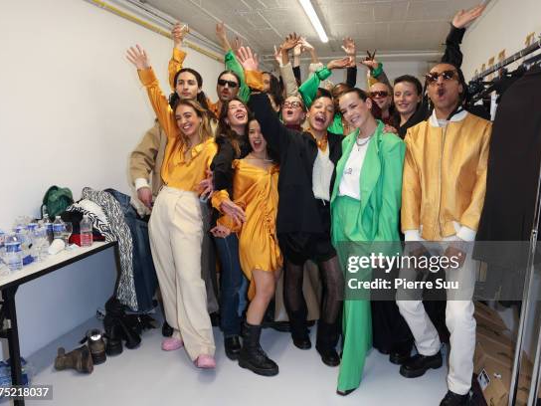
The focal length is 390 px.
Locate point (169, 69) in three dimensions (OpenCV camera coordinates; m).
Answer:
(-0.79, -1.04, 3.06)

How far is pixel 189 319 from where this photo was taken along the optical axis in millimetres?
2431

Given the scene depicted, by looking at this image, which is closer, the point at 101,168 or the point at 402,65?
the point at 101,168

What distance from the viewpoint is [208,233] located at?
8.75ft

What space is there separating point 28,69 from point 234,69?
1.40m

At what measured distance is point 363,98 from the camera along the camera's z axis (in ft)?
7.16

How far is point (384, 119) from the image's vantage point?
311 centimetres

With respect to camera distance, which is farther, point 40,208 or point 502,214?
point 40,208

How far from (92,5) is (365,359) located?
3.49 metres

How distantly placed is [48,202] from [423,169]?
7.90 feet

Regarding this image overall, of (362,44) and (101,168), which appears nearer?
(101,168)

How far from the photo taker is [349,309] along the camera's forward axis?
2.08 m

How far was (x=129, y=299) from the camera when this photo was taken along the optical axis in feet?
8.85

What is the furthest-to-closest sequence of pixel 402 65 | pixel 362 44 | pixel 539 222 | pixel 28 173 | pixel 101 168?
pixel 402 65 → pixel 362 44 → pixel 101 168 → pixel 28 173 → pixel 539 222

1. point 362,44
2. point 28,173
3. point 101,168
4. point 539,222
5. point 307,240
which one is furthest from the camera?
point 362,44

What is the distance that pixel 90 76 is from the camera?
3257 millimetres

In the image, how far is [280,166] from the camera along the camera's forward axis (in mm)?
2277

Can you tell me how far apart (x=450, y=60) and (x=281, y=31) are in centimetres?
388

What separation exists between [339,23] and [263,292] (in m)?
4.32

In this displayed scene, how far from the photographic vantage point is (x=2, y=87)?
8.06 ft

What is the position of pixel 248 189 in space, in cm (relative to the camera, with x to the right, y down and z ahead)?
(-14, -8, 238)

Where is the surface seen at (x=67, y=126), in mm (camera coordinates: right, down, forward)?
(-1533, -574, 2983)

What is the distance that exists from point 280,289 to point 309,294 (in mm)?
212
